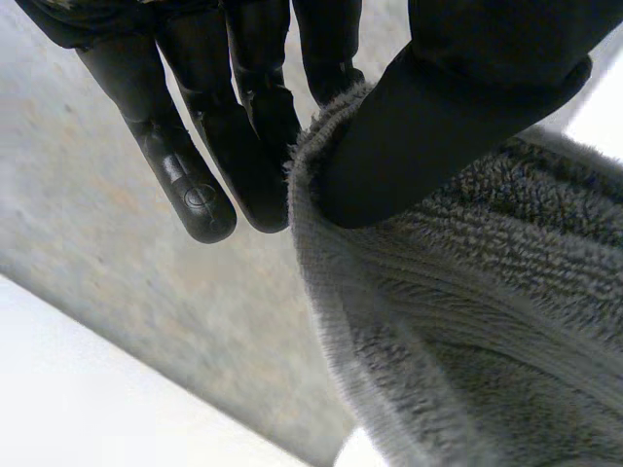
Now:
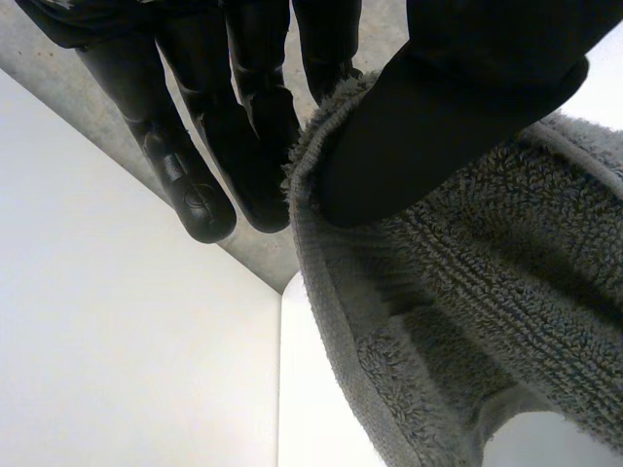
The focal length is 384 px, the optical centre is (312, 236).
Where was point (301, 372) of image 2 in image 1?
out of view
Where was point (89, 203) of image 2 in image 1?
[139, 430]
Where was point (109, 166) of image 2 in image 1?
[150, 377]
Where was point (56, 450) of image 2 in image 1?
out of view
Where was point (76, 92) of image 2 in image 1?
[117, 312]
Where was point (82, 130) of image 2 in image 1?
[122, 345]
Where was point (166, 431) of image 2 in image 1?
out of view
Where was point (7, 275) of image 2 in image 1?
out of view
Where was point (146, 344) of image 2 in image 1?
out of view
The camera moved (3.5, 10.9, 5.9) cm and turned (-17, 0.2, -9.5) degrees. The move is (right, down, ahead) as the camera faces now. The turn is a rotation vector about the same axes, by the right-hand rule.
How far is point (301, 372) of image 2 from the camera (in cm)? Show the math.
Same point in image 1: out of view, so can't triangulate
Depth ≈ 49.6 cm
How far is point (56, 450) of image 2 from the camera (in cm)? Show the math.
Same point in image 1: out of view, so can't triangulate
Depth ≈ 29.1 cm
